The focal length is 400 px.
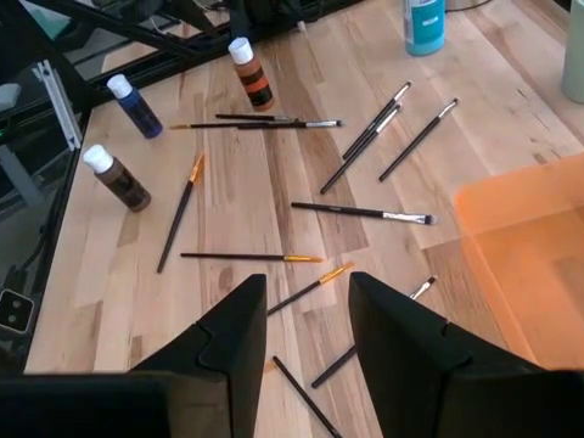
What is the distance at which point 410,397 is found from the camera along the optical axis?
0.232ft

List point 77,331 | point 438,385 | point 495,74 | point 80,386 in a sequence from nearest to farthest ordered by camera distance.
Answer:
point 80,386, point 438,385, point 77,331, point 495,74

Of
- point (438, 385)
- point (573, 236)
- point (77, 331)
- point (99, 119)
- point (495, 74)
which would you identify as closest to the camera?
point (438, 385)

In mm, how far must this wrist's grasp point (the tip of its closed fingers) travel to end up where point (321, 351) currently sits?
256

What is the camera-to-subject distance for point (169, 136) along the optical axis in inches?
23.38

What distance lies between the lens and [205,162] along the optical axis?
0.54 meters

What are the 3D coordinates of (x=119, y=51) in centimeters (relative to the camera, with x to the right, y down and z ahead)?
(-36.0, -34.9, 80.9)

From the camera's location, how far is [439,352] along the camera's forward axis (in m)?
0.06

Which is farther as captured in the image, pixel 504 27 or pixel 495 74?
pixel 504 27

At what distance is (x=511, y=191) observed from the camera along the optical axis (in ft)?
1.07

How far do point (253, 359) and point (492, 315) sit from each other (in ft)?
0.99

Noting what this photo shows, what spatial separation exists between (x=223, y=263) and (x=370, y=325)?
13.99 inches

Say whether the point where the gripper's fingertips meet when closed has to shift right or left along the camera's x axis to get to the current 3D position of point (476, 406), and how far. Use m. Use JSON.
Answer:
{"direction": "right", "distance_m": 0.018}

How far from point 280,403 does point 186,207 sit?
26.7 centimetres

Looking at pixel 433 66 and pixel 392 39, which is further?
pixel 392 39

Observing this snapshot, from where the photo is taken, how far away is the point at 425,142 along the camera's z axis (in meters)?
0.45

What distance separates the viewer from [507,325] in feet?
1.00

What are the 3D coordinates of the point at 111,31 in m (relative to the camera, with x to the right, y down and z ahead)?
(-0.288, -0.299, 0.615)

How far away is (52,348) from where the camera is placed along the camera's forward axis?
1.415ft

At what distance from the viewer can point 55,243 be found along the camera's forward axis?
0.53 meters

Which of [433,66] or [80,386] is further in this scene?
[433,66]

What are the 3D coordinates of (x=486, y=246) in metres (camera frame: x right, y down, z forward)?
(0.172, 0.024, 0.359)

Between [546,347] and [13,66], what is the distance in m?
1.94

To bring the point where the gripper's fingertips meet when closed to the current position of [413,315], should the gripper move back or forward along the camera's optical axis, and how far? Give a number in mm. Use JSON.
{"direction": "back", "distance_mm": 31}

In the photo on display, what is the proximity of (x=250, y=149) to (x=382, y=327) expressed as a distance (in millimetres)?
463

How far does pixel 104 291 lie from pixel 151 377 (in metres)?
0.48

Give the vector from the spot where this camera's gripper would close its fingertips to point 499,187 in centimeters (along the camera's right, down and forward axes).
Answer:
(15.8, -4.3, 21.1)
